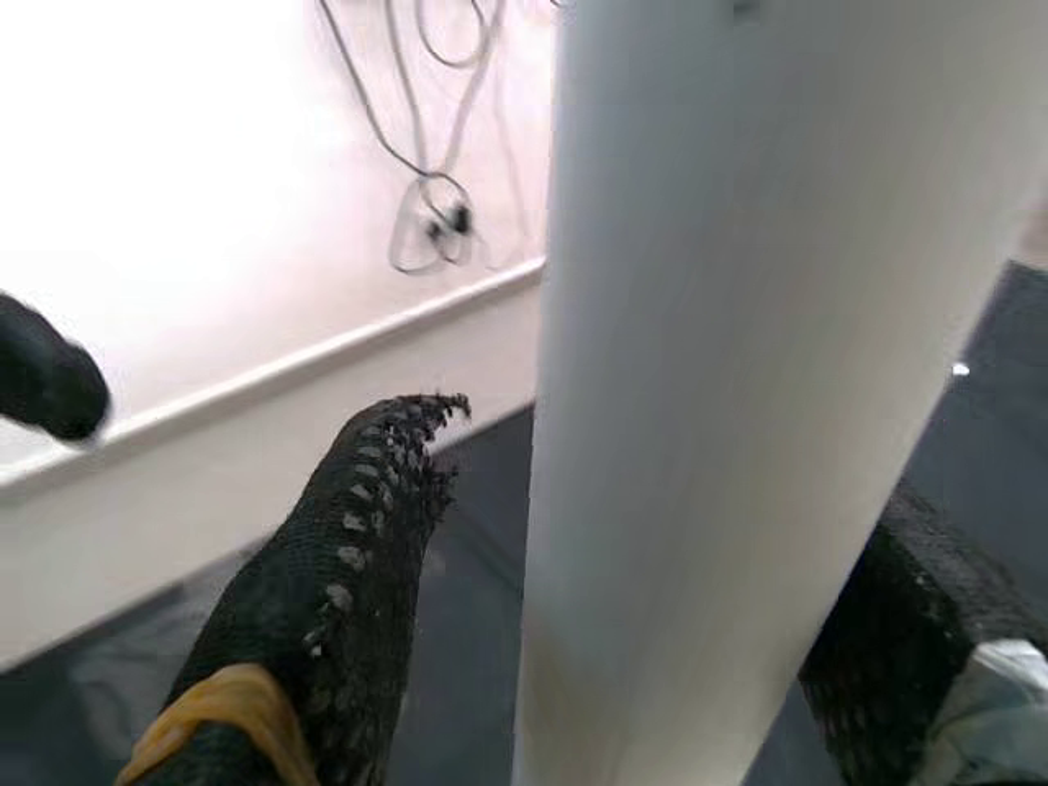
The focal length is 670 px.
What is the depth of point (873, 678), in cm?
6.6
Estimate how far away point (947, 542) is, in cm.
6.5
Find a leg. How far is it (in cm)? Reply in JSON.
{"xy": [736, 379], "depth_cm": 5.2}
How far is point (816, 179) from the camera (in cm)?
4.5
